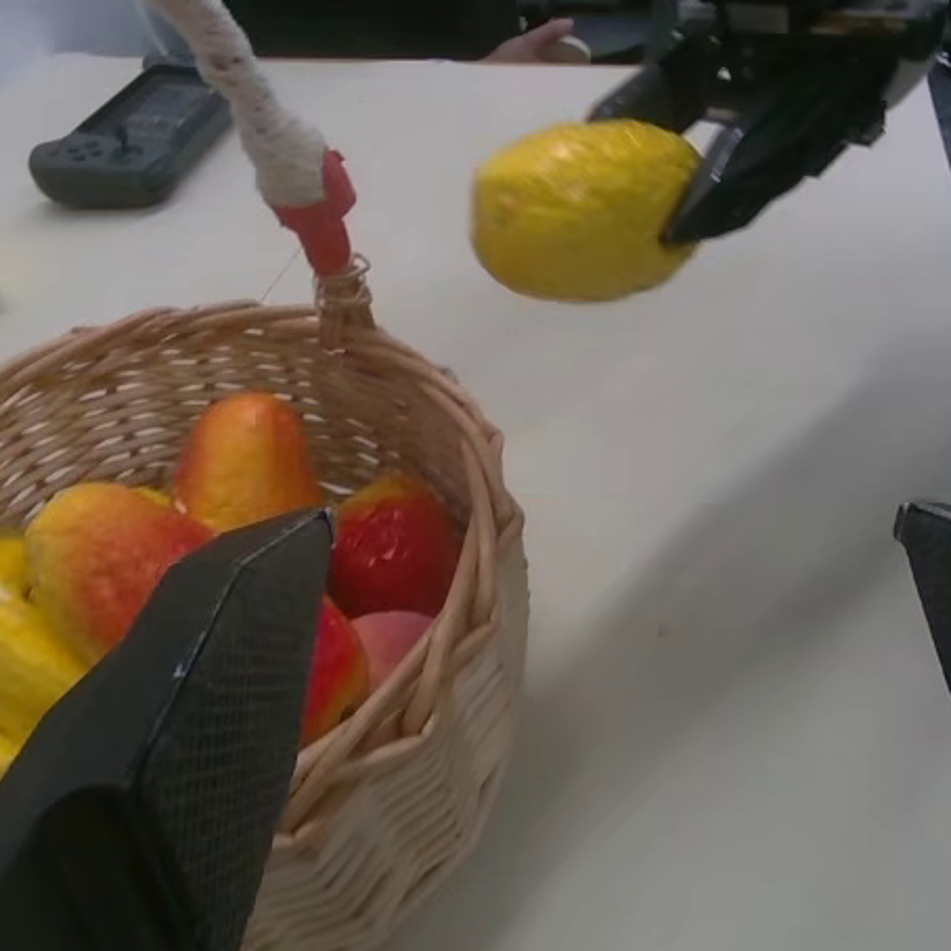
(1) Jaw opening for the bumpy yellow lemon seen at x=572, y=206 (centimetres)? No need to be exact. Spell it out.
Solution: Five centimetres.
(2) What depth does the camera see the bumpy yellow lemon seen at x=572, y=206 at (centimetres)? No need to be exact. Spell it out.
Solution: Twenty-one centimetres.
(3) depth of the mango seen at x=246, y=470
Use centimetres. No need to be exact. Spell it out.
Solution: Twenty-six centimetres.
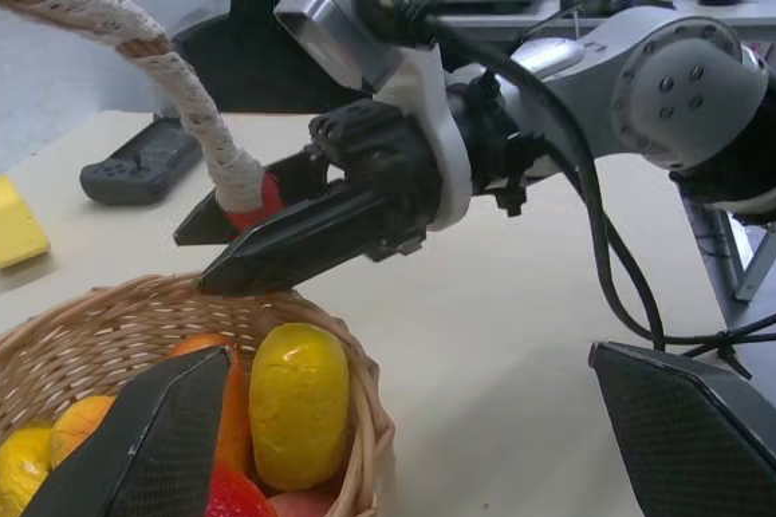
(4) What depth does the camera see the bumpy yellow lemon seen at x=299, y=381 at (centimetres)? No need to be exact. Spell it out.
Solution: Twenty-one centimetres.
